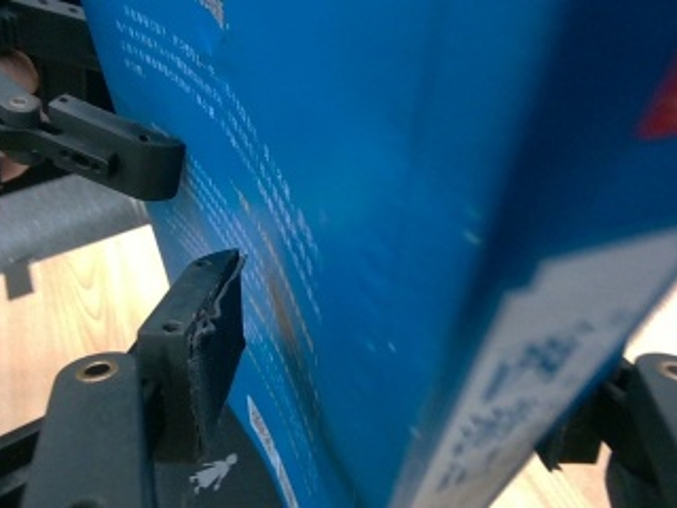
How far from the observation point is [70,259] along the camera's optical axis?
41.8 cm

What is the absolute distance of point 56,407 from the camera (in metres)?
0.065

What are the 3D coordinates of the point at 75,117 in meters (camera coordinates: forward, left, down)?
(0.116, 0.068, -0.035)

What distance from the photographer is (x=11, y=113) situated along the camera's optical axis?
109mm

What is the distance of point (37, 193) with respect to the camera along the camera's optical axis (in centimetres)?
150.0

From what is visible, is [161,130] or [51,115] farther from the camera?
[161,130]

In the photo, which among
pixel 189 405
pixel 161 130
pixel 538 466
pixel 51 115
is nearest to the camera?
pixel 189 405

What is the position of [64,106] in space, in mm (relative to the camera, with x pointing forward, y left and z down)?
(116, 71, -38)

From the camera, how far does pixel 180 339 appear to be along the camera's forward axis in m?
0.075

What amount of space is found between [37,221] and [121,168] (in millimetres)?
1557

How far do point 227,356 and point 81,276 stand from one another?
14.72 inches

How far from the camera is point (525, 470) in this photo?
28.9 cm

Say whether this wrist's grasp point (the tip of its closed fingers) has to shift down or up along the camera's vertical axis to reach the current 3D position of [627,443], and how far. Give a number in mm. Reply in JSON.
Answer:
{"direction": "down", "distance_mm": 26}

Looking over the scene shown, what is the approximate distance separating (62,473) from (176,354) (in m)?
0.024

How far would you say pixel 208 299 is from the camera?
0.284 ft

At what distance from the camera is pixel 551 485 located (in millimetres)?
284

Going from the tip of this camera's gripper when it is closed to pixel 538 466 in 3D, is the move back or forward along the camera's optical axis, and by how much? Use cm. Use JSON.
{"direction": "forward", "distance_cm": 17.8}

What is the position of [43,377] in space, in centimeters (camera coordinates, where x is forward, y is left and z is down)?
(33.2, 22.0, 9.2)

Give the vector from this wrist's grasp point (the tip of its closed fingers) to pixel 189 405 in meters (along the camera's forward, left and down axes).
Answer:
(-0.037, 0.029, 0.019)

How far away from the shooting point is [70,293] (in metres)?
0.390

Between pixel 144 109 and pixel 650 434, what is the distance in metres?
0.157

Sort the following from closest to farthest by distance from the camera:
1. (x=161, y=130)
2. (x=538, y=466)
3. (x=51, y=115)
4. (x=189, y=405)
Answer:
(x=189, y=405) → (x=51, y=115) → (x=161, y=130) → (x=538, y=466)

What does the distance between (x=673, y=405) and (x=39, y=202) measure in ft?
5.752

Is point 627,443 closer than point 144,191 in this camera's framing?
Yes

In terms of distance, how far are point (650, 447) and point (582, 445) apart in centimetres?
2.1

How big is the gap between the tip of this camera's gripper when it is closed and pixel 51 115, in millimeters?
90
